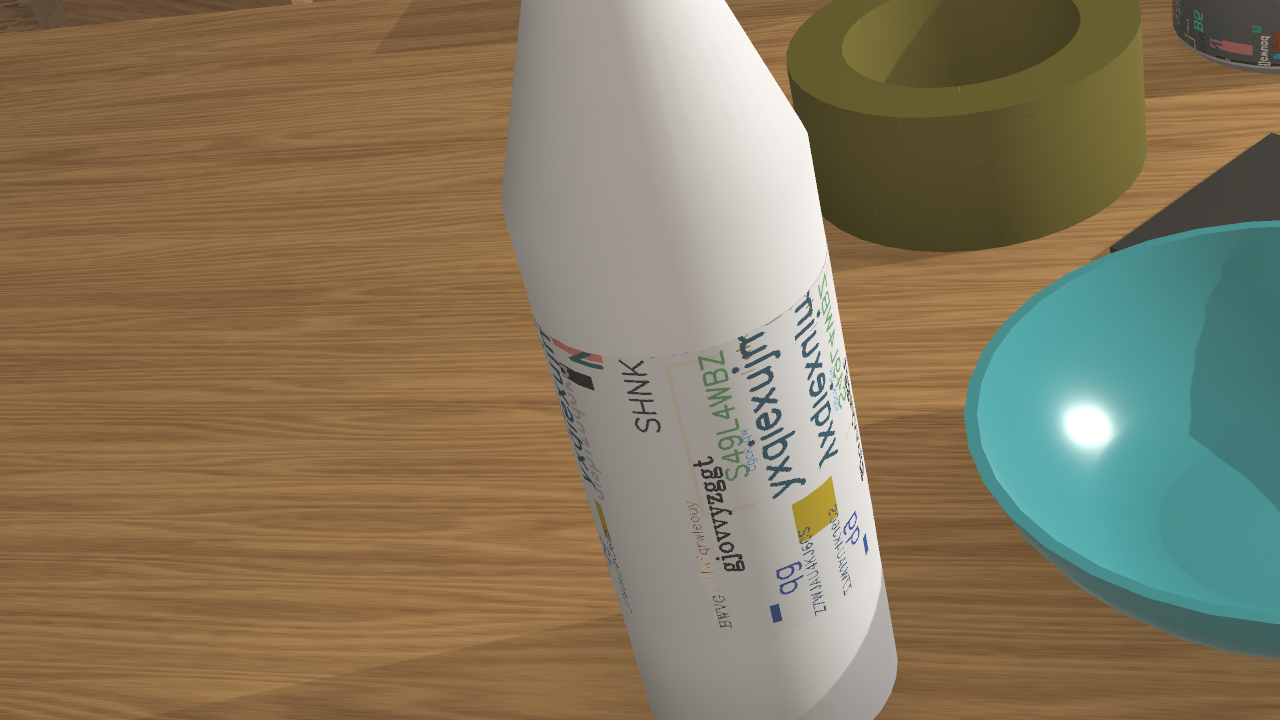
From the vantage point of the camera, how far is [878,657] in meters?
0.38

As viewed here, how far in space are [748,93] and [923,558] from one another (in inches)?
6.38

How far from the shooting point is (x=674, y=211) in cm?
29.4

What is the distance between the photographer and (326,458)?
0.51 metres

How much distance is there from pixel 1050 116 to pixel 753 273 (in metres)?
0.23

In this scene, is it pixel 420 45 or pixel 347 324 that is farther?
pixel 420 45

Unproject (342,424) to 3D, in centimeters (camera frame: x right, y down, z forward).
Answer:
(-9.2, 2.0, 51.9)

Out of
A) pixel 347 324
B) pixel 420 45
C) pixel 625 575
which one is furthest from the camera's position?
pixel 420 45

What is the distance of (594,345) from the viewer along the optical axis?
1.027ft

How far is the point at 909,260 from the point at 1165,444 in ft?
0.41

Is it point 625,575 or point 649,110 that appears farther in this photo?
point 625,575

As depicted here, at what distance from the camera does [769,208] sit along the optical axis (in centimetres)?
30.1

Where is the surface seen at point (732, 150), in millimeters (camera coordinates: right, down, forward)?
(16, -37, 296)

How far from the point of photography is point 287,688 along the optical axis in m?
0.43

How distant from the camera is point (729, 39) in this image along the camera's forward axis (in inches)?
11.69

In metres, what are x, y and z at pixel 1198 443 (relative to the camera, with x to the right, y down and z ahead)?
(0.141, 0.021, 0.424)

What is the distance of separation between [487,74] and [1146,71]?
10.62 inches

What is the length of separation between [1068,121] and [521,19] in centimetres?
25.3

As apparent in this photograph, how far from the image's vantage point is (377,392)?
0.53 metres

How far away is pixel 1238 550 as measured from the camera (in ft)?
1.29

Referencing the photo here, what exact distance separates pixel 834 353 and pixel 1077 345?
0.396ft

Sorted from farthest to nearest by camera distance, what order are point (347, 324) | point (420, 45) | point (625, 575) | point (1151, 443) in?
point (420, 45) > point (347, 324) > point (1151, 443) > point (625, 575)
